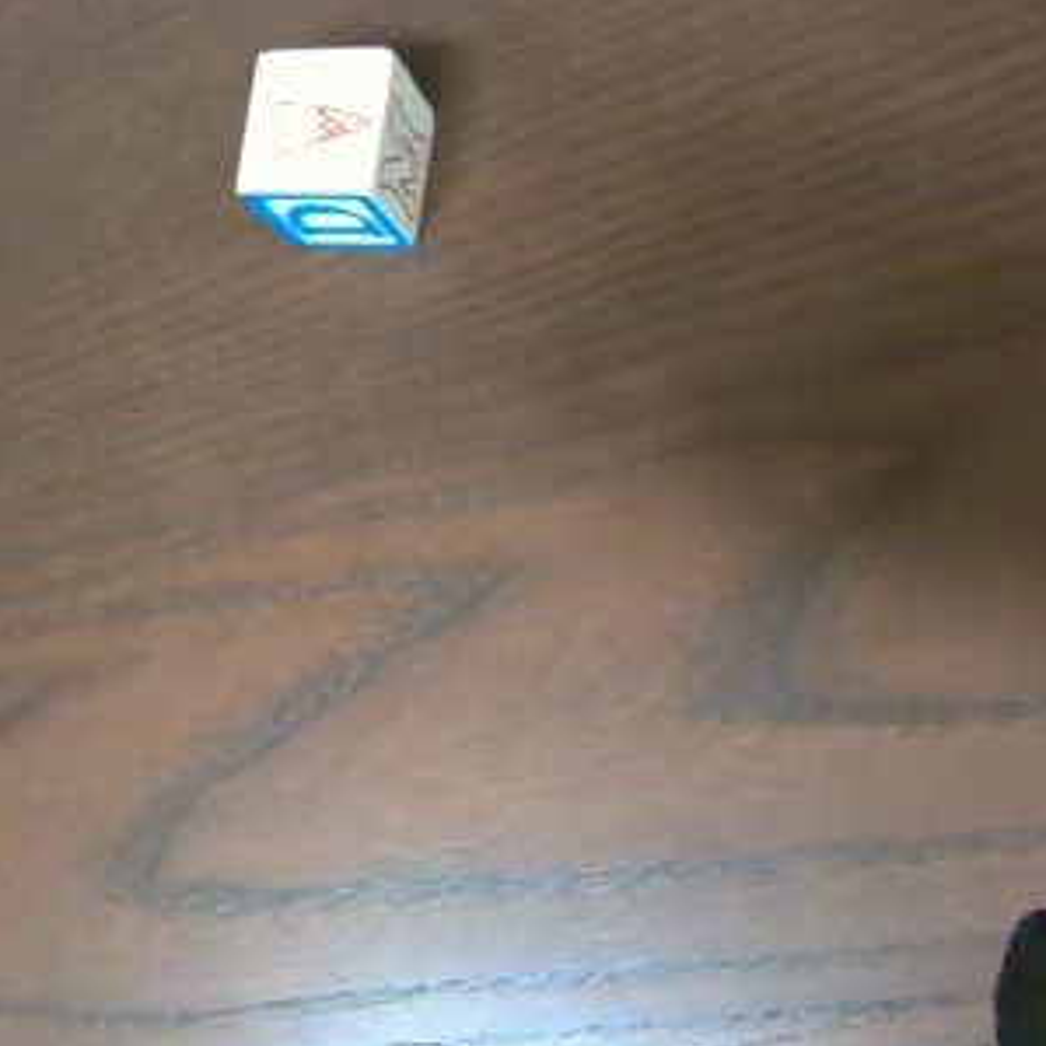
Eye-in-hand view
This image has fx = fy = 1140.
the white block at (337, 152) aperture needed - 39 millimeters
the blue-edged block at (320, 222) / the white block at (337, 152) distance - 18 millimeters
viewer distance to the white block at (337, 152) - 223 millimeters
